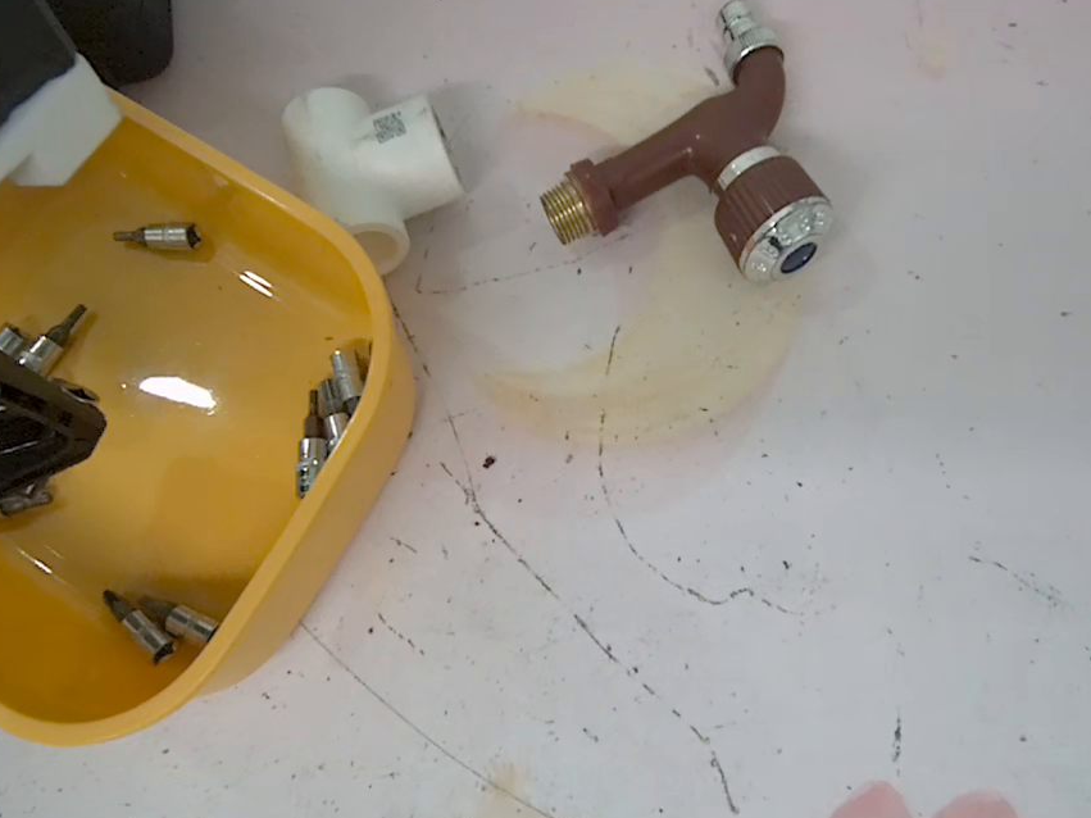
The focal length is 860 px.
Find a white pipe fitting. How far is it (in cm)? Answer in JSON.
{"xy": [372, 162], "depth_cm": 31.1}
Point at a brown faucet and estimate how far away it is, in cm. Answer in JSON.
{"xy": [774, 210], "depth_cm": 29.6}
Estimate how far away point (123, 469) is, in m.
0.32
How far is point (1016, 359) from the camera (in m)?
0.32
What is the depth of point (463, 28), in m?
0.36
